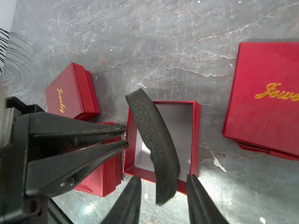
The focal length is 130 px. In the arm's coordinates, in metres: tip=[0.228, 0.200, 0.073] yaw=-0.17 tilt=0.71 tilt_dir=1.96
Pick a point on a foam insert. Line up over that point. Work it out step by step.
Foam insert: at (154, 136)
Going straight down, the gripper lands at: (164, 181)
Offset right in the picture ≈ -0.004 m
Offset up in the picture ≈ 0.031 m
Picture right, in the arm's axes = (cos(yaw), sin(yaw)) = (cos(-0.17), sin(-0.17)) = (0.986, -0.169)
Picture up, in the arm's axes = (-sin(yaw), cos(yaw)) = (0.169, 0.986)
Move = offset right * picture right + offset up * picture up = -0.004 * (0.986, -0.169) + 0.031 * (0.169, 0.986) = (0.001, 0.031) m
Target = tip + move = (0.228, 0.200) + (0.001, 0.031) = (0.229, 0.231) m
Distance to move = sqrt(0.001^2 + 0.031^2) = 0.031 m
Lined up to begin with (within 0.02 m)? 0.031 >= 0.02, so no
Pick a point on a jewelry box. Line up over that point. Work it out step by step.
Jewelry box: at (197, 136)
Going straight down, the gripper lands at: (164, 181)
Offset right in the picture ≈ 0.015 m
Offset up in the picture ≈ 0.027 m
Picture right, in the arm's axes = (cos(yaw), sin(yaw)) = (cos(-0.17), sin(-0.17)) = (0.986, -0.169)
Picture up, in the arm's axes = (-sin(yaw), cos(yaw)) = (0.169, 0.986)
Move = offset right * picture right + offset up * picture up = 0.015 * (0.986, -0.169) + 0.027 * (0.169, 0.986) = (0.019, 0.024) m
Target = tip + move = (0.228, 0.200) + (0.019, 0.024) = (0.247, 0.224) m
Distance to move = sqrt(0.019^2 + 0.024^2) = 0.031 m
Lined up to begin with (within 0.02 m)? 0.031 >= 0.02, so no
